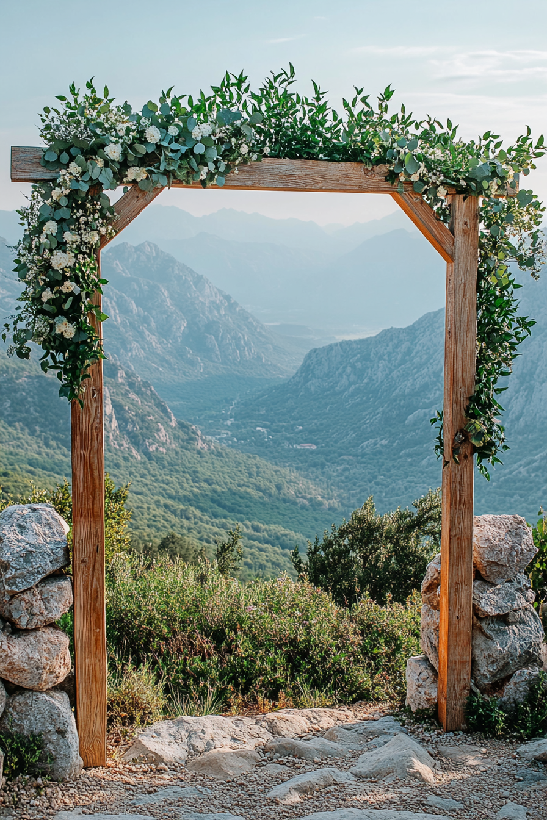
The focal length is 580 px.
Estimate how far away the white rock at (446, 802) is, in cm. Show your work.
Edges: (426, 800), (463, 808)
Real size: about 16.5 cm
Apparent size = sqrt((463 - 426)^2 + (808 - 800)^2) = 38 px
Distance = focal length * real size / apparent size = 580 * 16.5 / 38 = 251.8 cm
